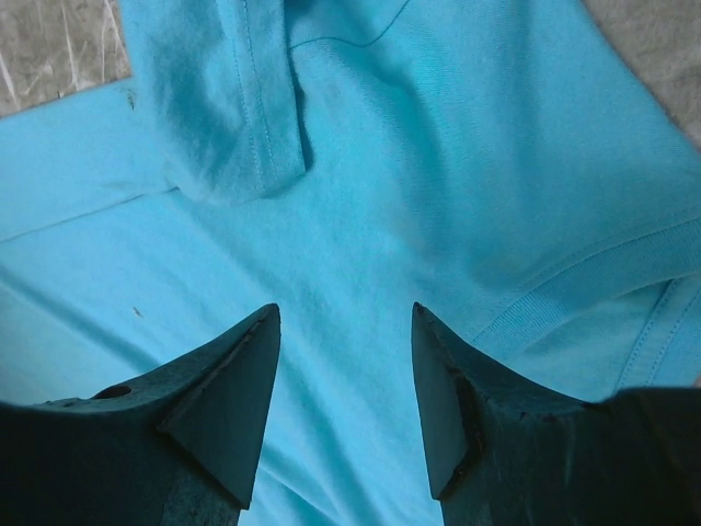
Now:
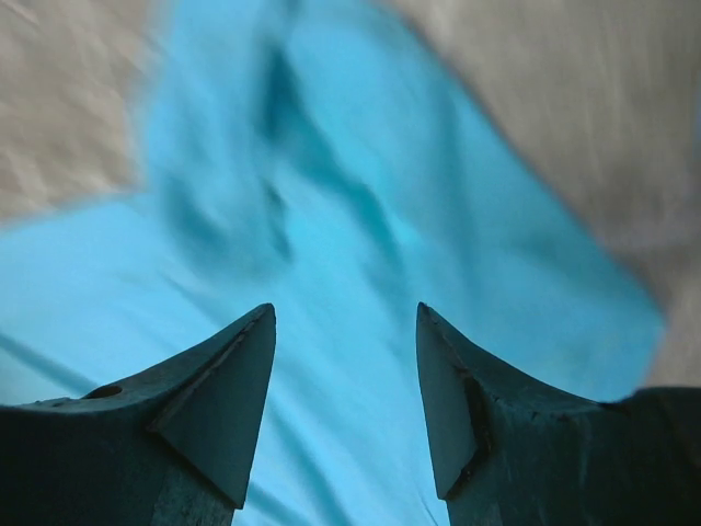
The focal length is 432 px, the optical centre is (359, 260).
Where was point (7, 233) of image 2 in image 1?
out of view
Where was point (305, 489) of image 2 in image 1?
[309, 442]
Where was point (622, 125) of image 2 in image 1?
out of view
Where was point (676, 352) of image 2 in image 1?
out of view
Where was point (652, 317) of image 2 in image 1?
out of view
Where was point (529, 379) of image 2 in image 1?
on the gripper
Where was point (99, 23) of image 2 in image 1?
out of view
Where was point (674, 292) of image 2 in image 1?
out of view
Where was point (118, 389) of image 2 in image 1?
on the gripper
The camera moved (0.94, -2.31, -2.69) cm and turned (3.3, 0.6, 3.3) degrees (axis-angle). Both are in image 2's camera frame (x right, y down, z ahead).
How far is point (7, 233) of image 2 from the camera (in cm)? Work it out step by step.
Same point in image 1: out of view, so can't triangulate
Estimated depth ≈ 30.6 cm
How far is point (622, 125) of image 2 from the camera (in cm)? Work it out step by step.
Same point in image 1: out of view, so can't triangulate
Estimated depth ≈ 14.7 cm
